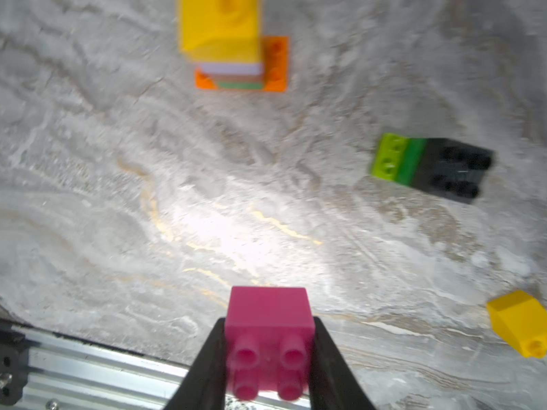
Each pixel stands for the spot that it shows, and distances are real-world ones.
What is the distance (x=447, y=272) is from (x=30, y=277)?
375 millimetres

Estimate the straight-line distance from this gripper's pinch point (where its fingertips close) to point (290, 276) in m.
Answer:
0.114

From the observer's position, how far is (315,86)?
0.561 ft

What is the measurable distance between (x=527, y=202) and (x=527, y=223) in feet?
0.059

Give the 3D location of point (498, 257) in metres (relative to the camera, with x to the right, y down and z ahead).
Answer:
(0.199, 0.043, 0.207)

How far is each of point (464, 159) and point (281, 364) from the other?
0.483 ft

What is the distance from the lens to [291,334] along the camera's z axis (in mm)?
81

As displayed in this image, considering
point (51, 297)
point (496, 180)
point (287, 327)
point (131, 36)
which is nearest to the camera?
point (287, 327)

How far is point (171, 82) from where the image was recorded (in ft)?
0.554

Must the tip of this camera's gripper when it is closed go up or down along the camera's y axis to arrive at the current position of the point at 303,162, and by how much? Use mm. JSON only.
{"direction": "up", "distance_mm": 81}

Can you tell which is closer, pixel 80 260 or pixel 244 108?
pixel 244 108

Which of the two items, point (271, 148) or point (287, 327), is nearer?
point (287, 327)

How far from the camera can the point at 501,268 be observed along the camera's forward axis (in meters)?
0.209

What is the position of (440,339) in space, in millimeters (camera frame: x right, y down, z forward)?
(161, 121, 226)

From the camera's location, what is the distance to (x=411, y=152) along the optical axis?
0.160 metres

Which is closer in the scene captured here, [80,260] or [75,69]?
[75,69]

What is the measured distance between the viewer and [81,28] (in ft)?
0.523

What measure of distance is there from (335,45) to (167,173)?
0.513 feet

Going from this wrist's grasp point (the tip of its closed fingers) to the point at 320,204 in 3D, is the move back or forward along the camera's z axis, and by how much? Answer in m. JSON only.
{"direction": "forward", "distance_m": 0.097}

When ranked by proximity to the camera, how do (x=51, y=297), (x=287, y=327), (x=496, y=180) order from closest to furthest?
(x=287, y=327) < (x=496, y=180) < (x=51, y=297)

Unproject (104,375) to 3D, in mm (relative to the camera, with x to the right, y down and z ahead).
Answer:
(-169, 158, 229)

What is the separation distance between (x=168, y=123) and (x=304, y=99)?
10.5 centimetres

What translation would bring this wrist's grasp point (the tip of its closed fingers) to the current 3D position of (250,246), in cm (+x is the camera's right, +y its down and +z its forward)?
(-2.0, -1.5, 10.5)

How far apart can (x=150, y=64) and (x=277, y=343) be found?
18.8cm

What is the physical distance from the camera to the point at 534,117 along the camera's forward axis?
17.9 cm

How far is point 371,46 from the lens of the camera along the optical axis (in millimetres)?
165

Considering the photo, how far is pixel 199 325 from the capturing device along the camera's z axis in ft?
0.719
